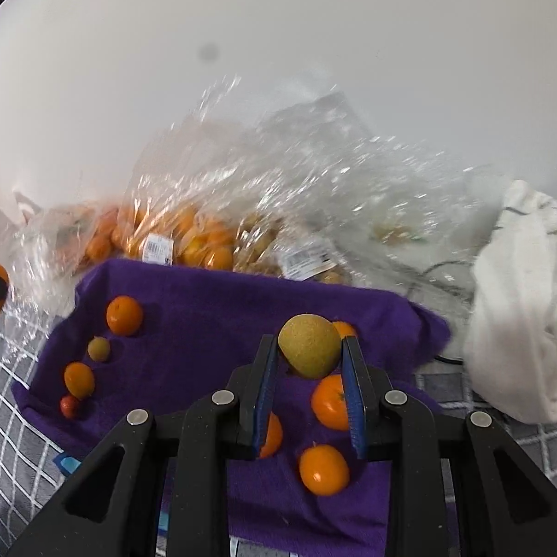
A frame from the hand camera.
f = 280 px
Q: The yellow-green fruit width (cm)?
A: 2.4
Q: Depth reading at the white rag (cm)?
A: 17.1
Q: If I drew a straight line from the white rag at [530, 299] to the yellow-green fruit at [309, 346], how long would it be (cm)?
A: 18.3
